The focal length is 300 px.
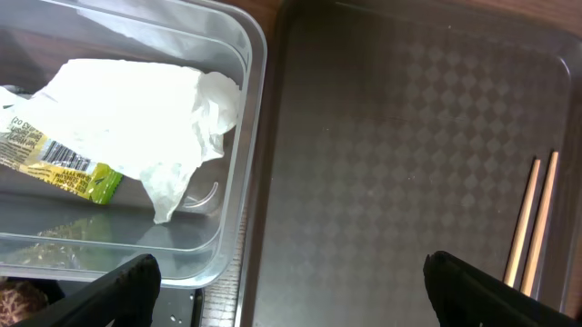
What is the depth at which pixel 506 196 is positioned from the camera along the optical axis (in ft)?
0.88

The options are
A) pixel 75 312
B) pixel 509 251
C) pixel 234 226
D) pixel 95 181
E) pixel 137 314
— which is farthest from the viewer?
pixel 509 251

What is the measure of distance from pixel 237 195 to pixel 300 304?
0.15 m

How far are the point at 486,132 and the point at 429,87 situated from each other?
6.8cm

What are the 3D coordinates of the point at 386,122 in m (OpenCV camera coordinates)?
(0.077, -0.035, 0.247)

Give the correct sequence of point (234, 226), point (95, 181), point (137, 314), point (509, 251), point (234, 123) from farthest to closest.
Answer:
point (509, 251)
point (95, 181)
point (234, 123)
point (234, 226)
point (137, 314)

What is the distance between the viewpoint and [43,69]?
0.20m

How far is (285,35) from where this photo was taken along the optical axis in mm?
231

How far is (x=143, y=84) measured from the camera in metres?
0.20

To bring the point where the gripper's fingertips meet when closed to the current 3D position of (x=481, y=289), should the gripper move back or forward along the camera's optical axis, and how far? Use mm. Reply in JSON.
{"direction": "back", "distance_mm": 26}

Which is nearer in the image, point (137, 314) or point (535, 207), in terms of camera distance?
point (137, 314)

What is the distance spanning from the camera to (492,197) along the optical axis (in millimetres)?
267

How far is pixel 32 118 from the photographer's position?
0.609 feet

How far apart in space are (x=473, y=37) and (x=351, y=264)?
0.734 ft

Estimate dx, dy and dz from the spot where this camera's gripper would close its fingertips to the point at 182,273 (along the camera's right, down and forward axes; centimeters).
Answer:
(-5.1, 1.8, 4.3)

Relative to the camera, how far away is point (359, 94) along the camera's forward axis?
9.53 inches

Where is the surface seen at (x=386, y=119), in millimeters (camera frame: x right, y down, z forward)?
(77, -37, 247)

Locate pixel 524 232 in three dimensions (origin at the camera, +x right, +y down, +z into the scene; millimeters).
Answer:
(214, 64, 271)

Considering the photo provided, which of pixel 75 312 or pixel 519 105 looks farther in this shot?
pixel 519 105

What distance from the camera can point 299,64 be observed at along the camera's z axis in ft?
0.77

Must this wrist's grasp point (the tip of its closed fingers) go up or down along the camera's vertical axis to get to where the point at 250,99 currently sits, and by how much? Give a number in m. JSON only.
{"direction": "up", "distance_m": 0.064}

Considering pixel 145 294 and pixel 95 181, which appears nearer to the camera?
pixel 145 294

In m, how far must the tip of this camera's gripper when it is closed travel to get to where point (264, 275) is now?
0.15

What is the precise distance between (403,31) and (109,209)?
27.0cm

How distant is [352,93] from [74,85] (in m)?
0.20

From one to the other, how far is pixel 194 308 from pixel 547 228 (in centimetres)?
32.7

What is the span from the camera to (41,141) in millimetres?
186
